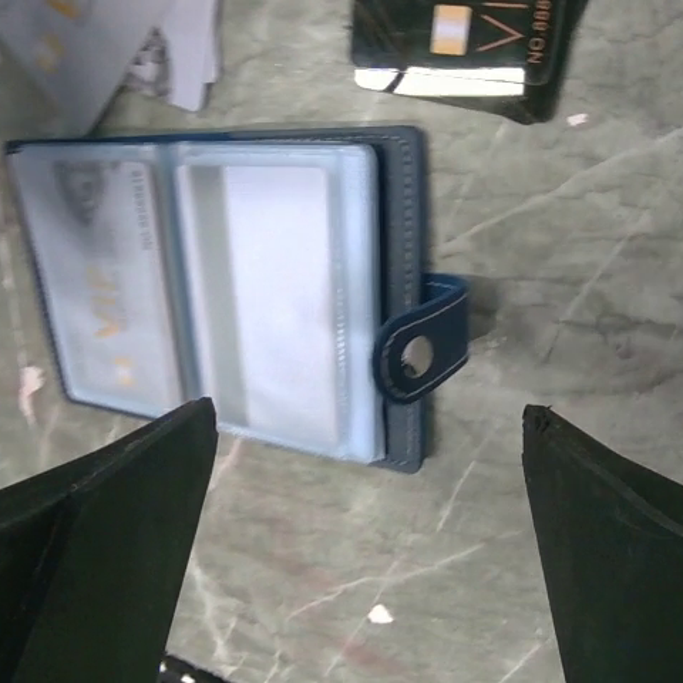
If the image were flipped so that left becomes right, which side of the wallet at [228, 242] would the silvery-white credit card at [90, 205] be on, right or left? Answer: Right.
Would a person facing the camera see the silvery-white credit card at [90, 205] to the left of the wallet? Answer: No.
